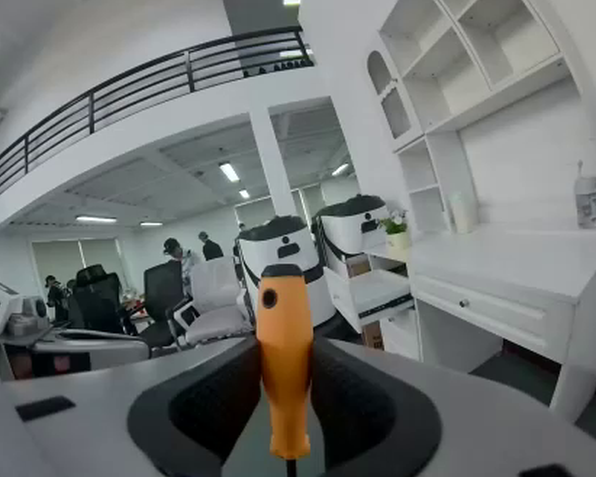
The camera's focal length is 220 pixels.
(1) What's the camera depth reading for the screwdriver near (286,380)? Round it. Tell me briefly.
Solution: Looks like 0.1 metres.
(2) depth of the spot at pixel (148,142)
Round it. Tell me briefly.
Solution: 2.1 metres, roughly.
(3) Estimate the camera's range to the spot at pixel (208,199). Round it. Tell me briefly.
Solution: Somewhere near 4.8 metres.
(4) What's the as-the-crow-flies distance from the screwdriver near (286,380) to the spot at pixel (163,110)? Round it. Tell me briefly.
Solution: roughly 2.9 metres
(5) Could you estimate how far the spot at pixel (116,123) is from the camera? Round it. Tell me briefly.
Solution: 2.0 metres, roughly.
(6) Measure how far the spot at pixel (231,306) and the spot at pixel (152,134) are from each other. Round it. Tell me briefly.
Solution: Somewhere around 2.1 metres.
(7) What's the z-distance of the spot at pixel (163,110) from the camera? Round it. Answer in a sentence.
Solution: I'd estimate 2.1 metres.
